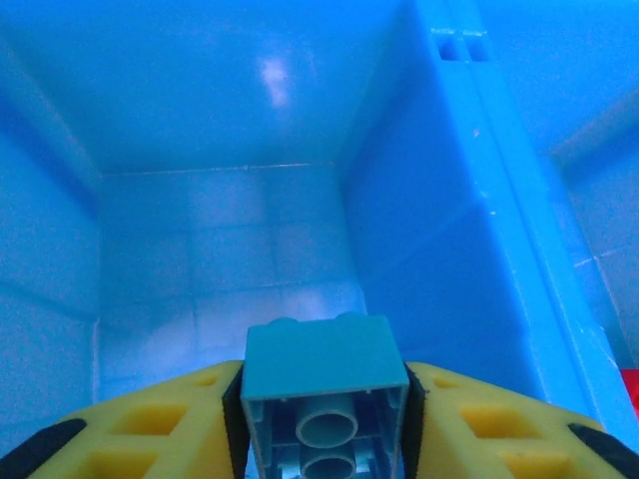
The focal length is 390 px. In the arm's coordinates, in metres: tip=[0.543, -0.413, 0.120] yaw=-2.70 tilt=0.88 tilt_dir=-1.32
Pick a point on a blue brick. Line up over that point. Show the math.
Blue brick: at (321, 361)
Going straight down, the gripper lands at: (324, 381)
Offset right in the picture: about -0.004 m
Offset up in the picture: about 0.003 m
Picture right, in the arm's axes = (cos(yaw), sin(yaw)) = (cos(-2.70), sin(-2.70)) = (-0.904, -0.427)
Picture up, in the arm's axes = (-sin(yaw), cos(yaw)) = (0.427, -0.904)
Move = offset right * picture right + offset up * picture up = -0.004 * (-0.904, -0.427) + 0.003 * (0.427, -0.904) = (0.005, -0.001) m
New position = tip + move = (0.543, -0.413) + (0.005, -0.001) = (0.548, -0.414) m
Distance to move = sqrt(0.005^2 + (-0.001)^2) = 0.005 m
Lined up to begin with (within 0.02 m)? 0.005 < 0.02, so yes
